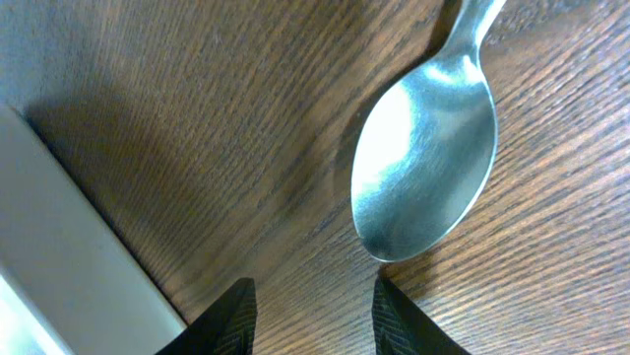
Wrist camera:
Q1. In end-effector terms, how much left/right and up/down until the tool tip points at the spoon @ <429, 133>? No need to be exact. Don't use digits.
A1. Right by twenty-six millimetres, then up by fifty millimetres

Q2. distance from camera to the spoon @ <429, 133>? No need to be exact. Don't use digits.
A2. Seventy-one millimetres

